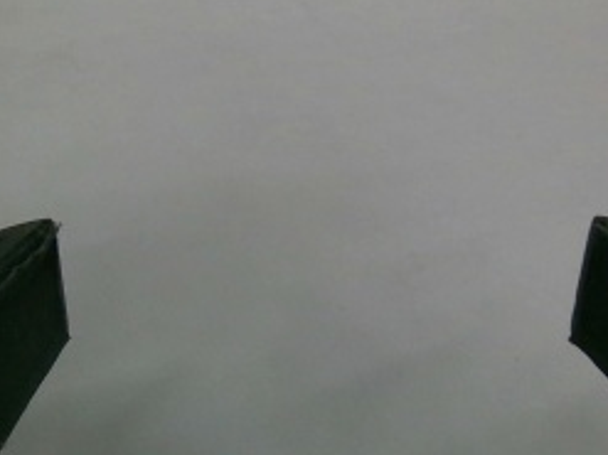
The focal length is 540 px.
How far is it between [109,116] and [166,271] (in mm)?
71

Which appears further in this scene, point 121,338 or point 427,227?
point 427,227

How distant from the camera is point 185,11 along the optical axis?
0.772ft

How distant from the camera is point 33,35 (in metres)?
0.210

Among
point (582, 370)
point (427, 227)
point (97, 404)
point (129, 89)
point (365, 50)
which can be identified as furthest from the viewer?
point (365, 50)

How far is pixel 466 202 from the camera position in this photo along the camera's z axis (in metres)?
0.180

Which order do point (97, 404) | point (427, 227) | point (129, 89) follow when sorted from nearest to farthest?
point (97, 404), point (427, 227), point (129, 89)

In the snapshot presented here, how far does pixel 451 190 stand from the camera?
7.20 inches

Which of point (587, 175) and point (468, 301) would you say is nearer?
point (468, 301)

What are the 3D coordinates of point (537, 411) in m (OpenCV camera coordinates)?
(0.057, 0.045, 0.136)

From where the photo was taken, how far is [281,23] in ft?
0.780

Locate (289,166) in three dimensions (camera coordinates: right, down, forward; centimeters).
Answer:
(-0.5, -2.1, 18.1)

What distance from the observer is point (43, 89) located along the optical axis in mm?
189

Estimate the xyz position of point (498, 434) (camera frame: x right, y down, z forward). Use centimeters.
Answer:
(4.6, 4.9, 13.2)

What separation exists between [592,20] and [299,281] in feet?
0.737

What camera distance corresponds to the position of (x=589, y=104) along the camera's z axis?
225 millimetres

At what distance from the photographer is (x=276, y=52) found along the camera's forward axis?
0.222 meters

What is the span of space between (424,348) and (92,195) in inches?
4.20

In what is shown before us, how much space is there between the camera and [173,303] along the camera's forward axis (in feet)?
0.465

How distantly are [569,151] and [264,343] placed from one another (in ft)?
0.457

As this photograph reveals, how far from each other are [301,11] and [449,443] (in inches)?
7.72

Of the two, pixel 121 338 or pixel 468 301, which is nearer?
pixel 121 338

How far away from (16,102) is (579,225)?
0.198 m
